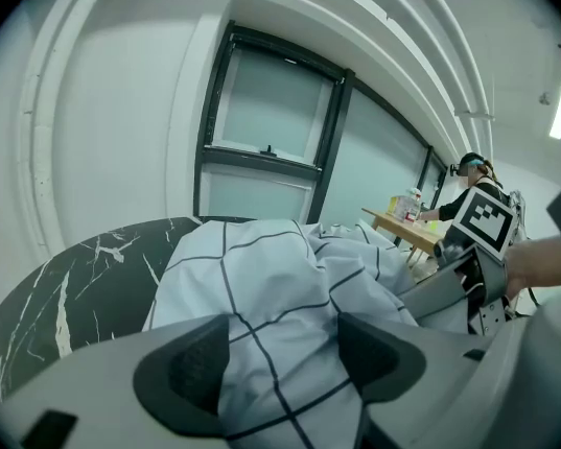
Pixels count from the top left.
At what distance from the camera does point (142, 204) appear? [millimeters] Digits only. 608
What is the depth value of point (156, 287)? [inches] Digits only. 6.7
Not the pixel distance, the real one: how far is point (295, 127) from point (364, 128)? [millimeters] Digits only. 660
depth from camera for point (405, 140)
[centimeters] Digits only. 140.6
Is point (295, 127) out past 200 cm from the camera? No
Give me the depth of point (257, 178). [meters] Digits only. 1.087
